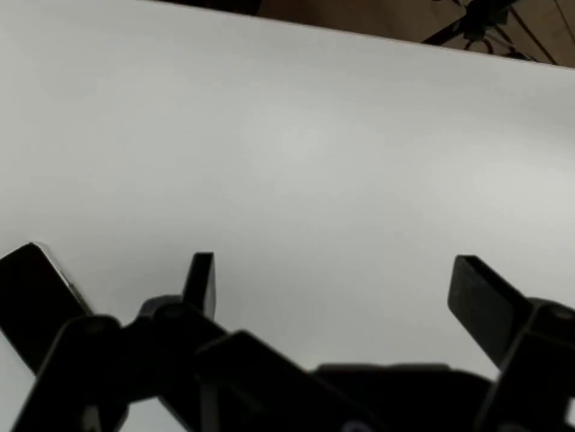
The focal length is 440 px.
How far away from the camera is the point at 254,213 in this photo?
0.433m

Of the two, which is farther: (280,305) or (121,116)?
(280,305)

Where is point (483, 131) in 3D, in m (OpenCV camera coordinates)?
(0.205, -0.089, 0.482)

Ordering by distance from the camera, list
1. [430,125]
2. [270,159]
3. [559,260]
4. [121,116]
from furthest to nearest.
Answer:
[559,260]
[430,125]
[270,159]
[121,116]

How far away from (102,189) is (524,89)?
1.463 feet

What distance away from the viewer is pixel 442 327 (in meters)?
0.487

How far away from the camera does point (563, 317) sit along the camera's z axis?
0.119 m

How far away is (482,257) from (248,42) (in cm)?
33.2

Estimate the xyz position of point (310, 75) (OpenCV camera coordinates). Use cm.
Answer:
(2.2, -13.8, 43.6)

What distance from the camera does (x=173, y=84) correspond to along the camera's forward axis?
40.7 centimetres

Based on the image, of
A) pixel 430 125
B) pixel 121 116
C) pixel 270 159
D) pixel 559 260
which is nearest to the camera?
pixel 121 116

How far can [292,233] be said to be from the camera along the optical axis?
17.44 inches

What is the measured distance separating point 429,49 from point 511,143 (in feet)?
0.441

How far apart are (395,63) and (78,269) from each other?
0.369 metres

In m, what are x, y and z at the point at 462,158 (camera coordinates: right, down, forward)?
(0.183, -0.060, 0.479)

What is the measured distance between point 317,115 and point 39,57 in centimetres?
26.2

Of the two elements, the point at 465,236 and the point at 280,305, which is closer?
the point at 280,305

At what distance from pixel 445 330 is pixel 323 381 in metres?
0.442

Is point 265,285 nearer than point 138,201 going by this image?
No

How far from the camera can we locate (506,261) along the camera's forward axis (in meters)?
0.498

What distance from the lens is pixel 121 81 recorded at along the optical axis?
0.396m

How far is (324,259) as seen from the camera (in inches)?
17.81

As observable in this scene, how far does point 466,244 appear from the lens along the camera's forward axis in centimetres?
48.7
